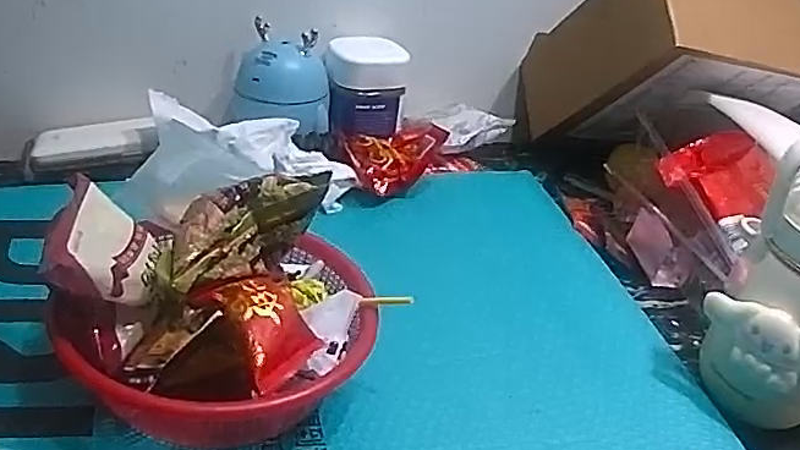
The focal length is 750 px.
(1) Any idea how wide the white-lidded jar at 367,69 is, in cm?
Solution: Around 6.6 centimetres across.
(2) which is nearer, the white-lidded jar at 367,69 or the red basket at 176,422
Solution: The red basket is closer to the camera.
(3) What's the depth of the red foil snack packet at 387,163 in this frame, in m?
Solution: Roughly 0.618 metres.
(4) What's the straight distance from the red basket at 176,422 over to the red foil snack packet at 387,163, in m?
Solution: I get 0.334 metres.
